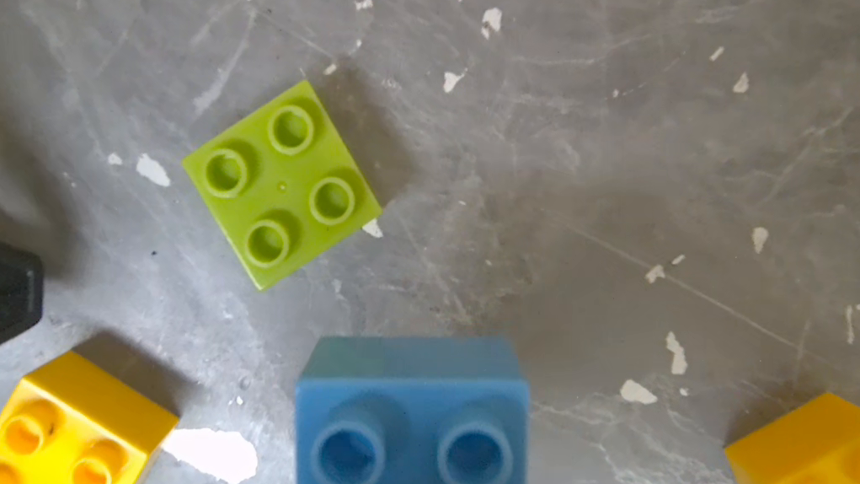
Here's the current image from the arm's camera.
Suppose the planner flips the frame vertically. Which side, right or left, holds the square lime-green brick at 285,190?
left
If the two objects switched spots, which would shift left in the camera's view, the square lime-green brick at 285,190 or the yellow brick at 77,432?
the square lime-green brick
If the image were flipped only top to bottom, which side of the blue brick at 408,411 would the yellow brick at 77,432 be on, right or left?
left
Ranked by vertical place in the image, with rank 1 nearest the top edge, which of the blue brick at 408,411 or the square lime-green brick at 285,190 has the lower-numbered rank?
the square lime-green brick
